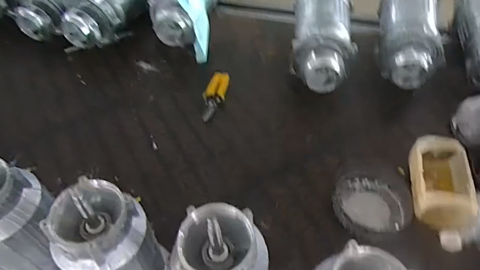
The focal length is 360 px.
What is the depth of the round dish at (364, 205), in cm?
67.8
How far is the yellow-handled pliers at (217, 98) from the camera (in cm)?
85.9
